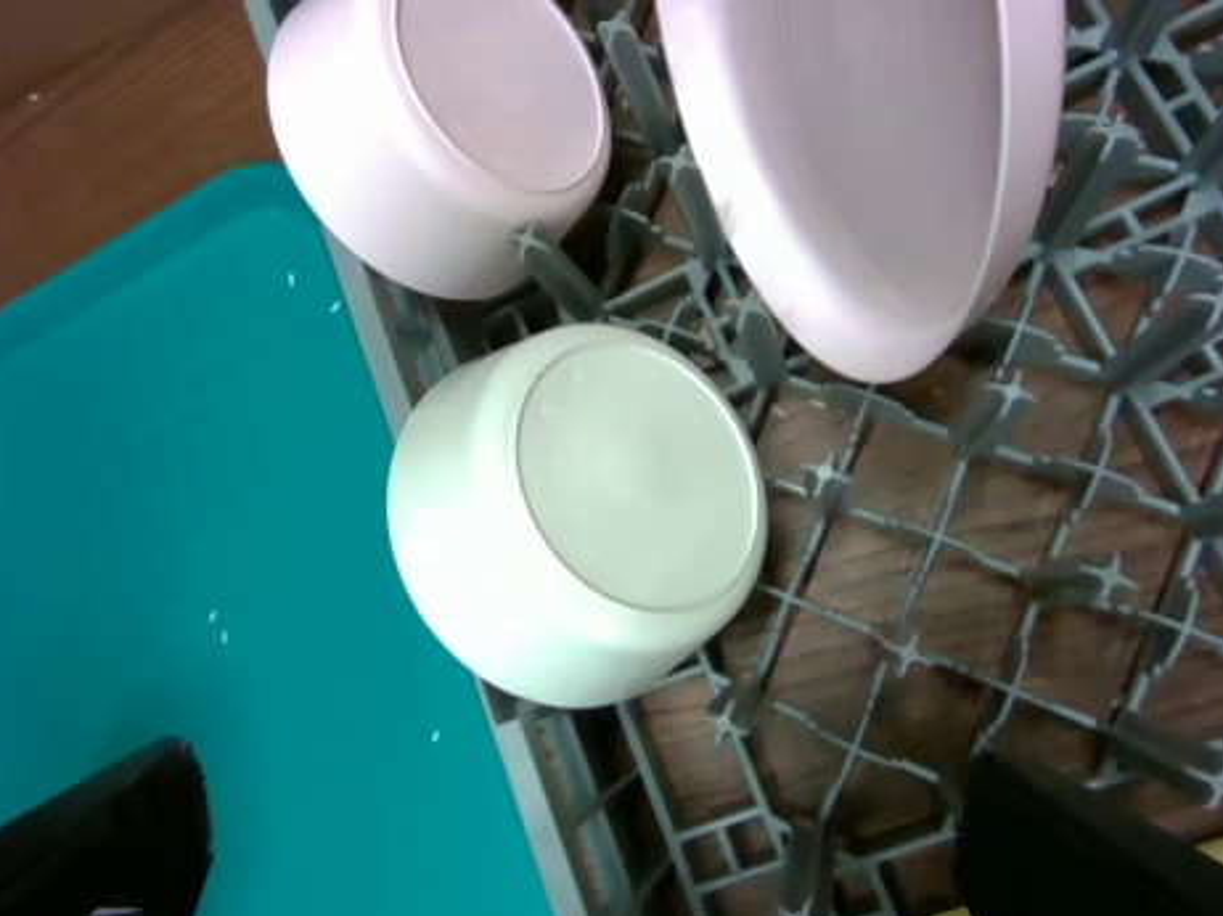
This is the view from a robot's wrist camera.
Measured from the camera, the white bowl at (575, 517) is 22.5 cm away.
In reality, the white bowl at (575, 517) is 10.9 cm wide.
